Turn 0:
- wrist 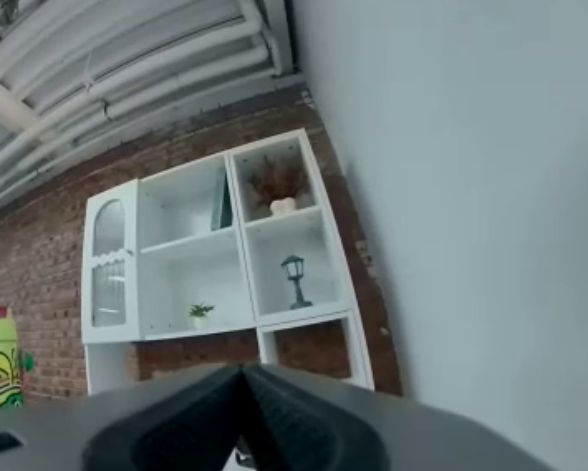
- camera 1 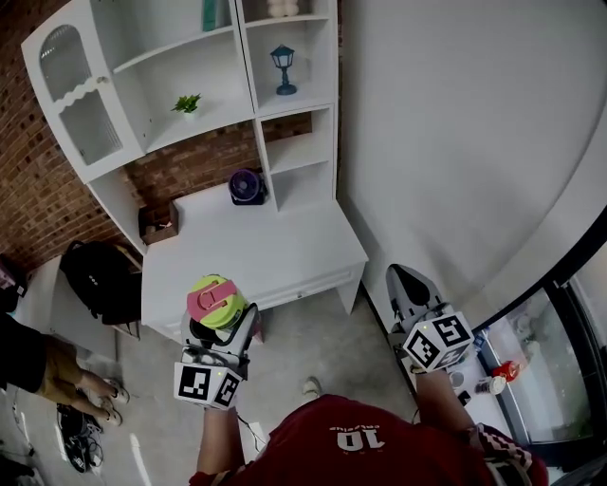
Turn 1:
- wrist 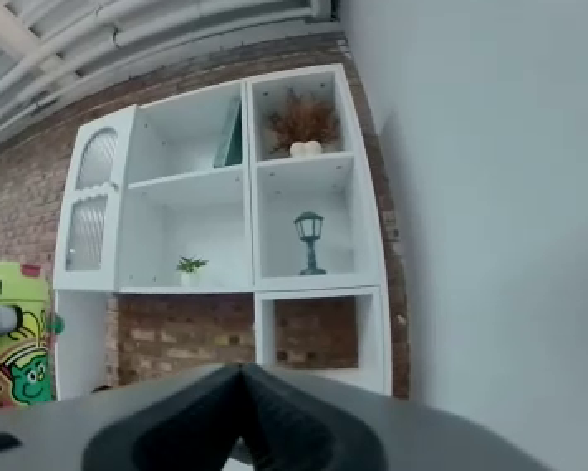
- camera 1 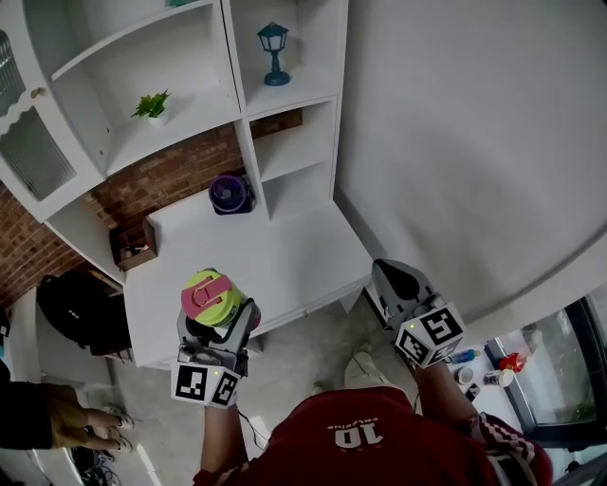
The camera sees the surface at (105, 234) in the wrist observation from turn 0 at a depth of 0.85 metres.
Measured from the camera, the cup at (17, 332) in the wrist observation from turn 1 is 0.13 metres away.
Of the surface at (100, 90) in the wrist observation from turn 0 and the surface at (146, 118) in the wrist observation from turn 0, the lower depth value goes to the surface at (100, 90) in the wrist observation from turn 0.
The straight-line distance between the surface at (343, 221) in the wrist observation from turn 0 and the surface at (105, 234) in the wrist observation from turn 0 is 1.05 metres.
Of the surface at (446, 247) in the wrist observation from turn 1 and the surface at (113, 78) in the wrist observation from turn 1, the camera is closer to the surface at (446, 247) in the wrist observation from turn 1.
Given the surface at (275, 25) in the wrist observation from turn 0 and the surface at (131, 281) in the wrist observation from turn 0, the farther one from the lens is the surface at (275, 25) in the wrist observation from turn 0.
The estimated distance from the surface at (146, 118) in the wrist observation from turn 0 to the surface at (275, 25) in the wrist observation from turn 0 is 0.95 metres.
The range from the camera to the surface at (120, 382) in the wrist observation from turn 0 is 0.82 metres.
